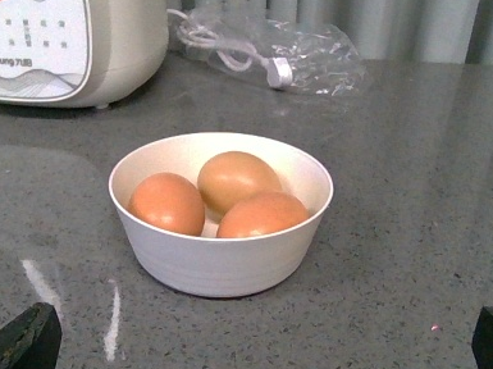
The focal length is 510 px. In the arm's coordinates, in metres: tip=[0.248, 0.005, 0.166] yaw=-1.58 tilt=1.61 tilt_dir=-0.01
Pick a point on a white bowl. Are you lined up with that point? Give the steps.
White bowl: at (205, 265)
Where the gripper would land if it went straight down: below the image
Offset right in the image ~ -0.015 m
Offset up in the image ~ 0.119 m
Image right, in the arm's axes = (cos(yaw), sin(yaw)) = (cos(-1.58), sin(-1.58)) = (-0.009, -1.000)
Image up, in the arm's axes = (-sin(yaw), cos(yaw)) = (1.000, -0.009)
Move = offset right * image right + offset up * image up = -0.015 * (-0.009, -1.000) + 0.119 * (1.000, -0.009) = (0.119, 0.014) m
New position = tip + move = (0.248, 0.005) + (0.119, 0.014) = (0.367, 0.019) m
Length of the move = sqrt(0.119**2 + 0.014**2) = 0.120 m
Lined up (within 0.02 m)? 0.120 >= 0.02, so no
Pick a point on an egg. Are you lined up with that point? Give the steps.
Egg: at (168, 201)
Where the gripper would land if it went straight down: below the image
Offset right in the image ~ -0.035 m
Offset up in the image ~ 0.159 m
Image right, in the arm's axes = (cos(yaw), sin(yaw)) = (cos(-1.58), sin(-1.58)) = (-0.009, -1.000)
Image up, in the arm's axes = (-sin(yaw), cos(yaw)) = (1.000, -0.009)
Move = offset right * image right + offset up * image up = -0.035 * (-0.009, -1.000) + 0.159 * (1.000, -0.009) = (0.159, 0.034) m
New position = tip + move = (0.248, 0.005) + (0.159, 0.034) = (0.407, 0.039) m
Length of the move = sqrt(0.159**2 + 0.034**2) = 0.163 m
Lined up (within 0.02 m)? 0.163 >= 0.02, so no
